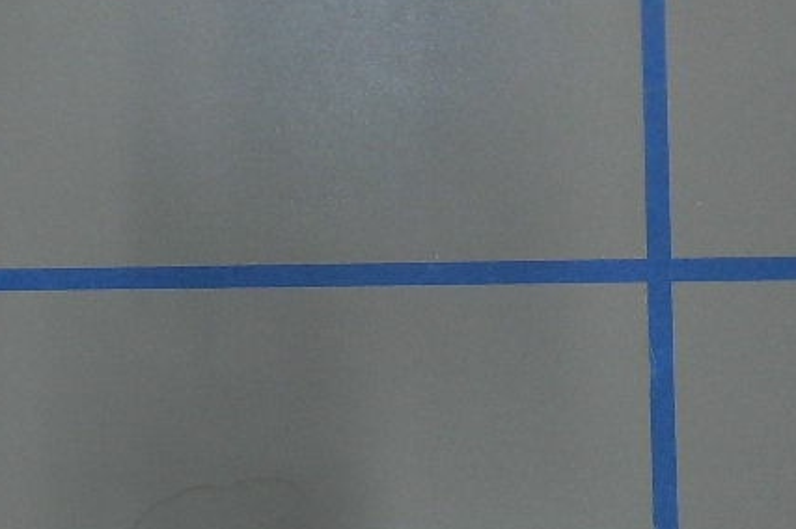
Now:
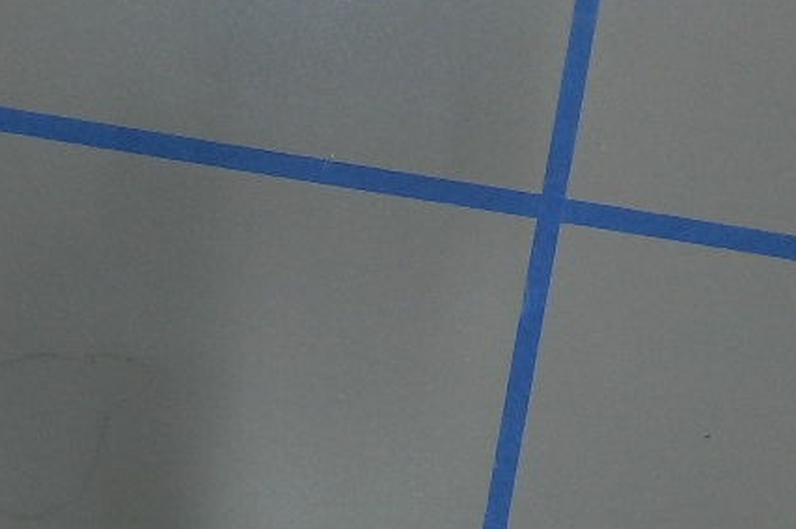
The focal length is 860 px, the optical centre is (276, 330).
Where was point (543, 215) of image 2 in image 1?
[652, 278]
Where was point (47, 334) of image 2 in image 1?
[199, 467]
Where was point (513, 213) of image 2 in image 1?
[623, 281]
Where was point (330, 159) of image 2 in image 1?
[436, 261]
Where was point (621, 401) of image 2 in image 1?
[771, 447]
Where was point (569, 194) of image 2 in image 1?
[674, 254]
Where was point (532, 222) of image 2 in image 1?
[643, 287]
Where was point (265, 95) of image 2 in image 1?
[365, 214]
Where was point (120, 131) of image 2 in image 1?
[237, 270]
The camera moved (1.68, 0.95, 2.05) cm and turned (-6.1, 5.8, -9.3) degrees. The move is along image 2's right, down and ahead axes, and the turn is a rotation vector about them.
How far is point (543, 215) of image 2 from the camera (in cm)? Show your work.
In image 1: (652, 278)
Lens distortion: small
Corrected for the turn = (652, 278) rotated by (6.1, -5.8, 9.3) degrees = (566, 242)
Disparity in y = 242 - 215 = 27 px
Pixels from centre = 242 - 330 = -88 px
Depth = (focal length * move down - pixels from centre * move ahead) / disparity = (860 * 0.95 - (-88) * 2.05) / 27 = (817 - (-180.4)) / 27 = 997.4 / 27 = 36.9 cm
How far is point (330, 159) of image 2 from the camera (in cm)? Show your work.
In image 1: (436, 261)
Lens distortion: small
Corrected for the turn = (436, 261) rotated by (6.1, -5.8, 9.3) degrees = (365, 190)
Disparity in x = 365 - 330 = 35 px
Pixels from centre = 365 - 276 = 89 px
Depth = (focal length * move right - pixels from centre * move ahead) / disparity = (860 * 1.68 - 89 * 2.05) / 35 = (1444.8 - 182.45) / 35 = 1262.35 / 35 = 36.1 cm
